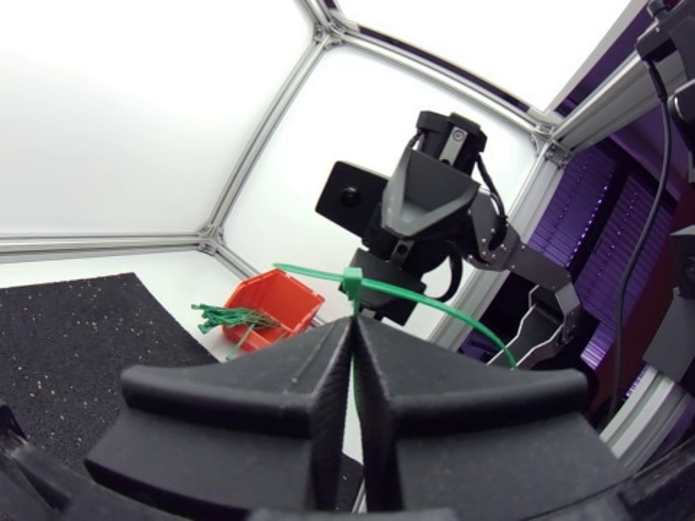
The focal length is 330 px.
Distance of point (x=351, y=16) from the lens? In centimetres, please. 68.1 cm.
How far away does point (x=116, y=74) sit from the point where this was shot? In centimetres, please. 40.6 cm.
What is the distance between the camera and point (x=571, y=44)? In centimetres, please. 36.3 cm.
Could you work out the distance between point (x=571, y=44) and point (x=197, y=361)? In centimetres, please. 83.6 cm.
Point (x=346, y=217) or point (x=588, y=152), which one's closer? Point (x=346, y=217).
